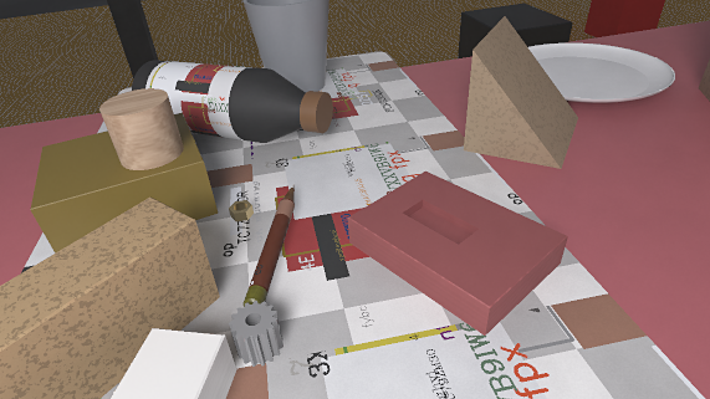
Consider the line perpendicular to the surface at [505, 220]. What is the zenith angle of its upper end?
0 deg.
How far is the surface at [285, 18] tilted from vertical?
8 deg.
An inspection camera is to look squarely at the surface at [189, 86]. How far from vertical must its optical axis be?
45 deg.
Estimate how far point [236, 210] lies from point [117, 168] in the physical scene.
7 centimetres.
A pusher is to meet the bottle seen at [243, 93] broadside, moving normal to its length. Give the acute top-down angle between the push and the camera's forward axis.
22 deg.
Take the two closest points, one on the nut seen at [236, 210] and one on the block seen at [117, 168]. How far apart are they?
1 centimetre.
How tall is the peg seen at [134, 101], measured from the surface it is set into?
4 centimetres.
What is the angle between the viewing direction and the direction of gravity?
54 deg.
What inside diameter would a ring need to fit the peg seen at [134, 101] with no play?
4 centimetres.
